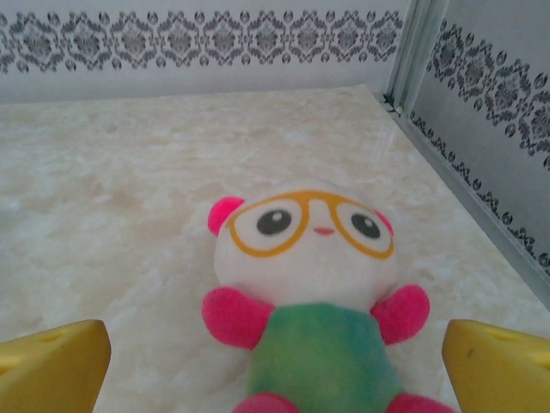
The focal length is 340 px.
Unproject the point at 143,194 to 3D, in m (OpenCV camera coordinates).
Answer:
(-0.132, -0.016, 0.339)

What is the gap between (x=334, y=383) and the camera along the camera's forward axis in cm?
15.7

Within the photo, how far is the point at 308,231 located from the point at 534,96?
1.005 feet

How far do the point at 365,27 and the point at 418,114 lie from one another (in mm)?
153

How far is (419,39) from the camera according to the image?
0.486 metres

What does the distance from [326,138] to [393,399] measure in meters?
0.317

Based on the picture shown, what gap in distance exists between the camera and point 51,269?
271 mm

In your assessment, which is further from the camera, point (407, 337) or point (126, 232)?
point (126, 232)

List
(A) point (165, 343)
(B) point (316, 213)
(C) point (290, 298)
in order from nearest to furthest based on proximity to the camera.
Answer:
(C) point (290, 298) < (B) point (316, 213) < (A) point (165, 343)

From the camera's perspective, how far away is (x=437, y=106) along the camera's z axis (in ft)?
1.585

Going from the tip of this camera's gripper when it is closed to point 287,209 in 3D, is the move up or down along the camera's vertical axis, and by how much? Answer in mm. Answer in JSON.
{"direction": "up", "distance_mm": 36}

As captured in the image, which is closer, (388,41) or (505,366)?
(505,366)

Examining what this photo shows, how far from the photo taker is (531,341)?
0.251 ft

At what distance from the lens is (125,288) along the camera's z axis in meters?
0.261

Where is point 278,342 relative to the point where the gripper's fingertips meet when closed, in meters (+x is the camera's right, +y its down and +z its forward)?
(0.001, 0.033, 0.081)

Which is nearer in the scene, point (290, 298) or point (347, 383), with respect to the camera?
point (347, 383)

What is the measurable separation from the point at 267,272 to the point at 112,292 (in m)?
0.139

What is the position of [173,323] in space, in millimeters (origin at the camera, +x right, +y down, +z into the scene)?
(-73, 81, 242)

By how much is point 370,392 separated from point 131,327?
0.167m

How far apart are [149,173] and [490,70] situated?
404 mm

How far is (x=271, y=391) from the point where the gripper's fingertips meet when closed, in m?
0.083

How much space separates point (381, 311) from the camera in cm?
19.6

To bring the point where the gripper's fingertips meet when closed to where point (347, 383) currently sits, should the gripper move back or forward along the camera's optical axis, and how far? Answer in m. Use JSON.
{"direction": "forward", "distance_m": 0.065}

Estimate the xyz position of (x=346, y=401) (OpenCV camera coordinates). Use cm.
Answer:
(3.3, 8.8, 15.4)

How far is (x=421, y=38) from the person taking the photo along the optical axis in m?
0.484

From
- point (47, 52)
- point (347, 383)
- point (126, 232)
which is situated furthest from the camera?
point (47, 52)

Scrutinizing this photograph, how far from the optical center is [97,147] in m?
0.392
